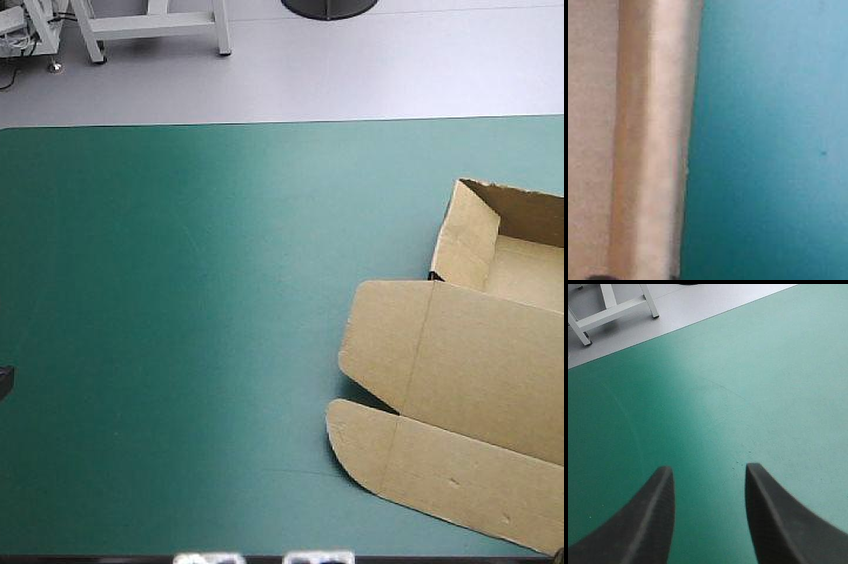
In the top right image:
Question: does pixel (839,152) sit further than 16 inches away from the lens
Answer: No

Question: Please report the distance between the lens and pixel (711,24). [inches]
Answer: 6.7

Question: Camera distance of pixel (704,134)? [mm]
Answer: 172

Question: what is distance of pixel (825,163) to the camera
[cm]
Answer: 17.0

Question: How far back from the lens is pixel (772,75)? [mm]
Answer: 170

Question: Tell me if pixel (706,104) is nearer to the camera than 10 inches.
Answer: Yes

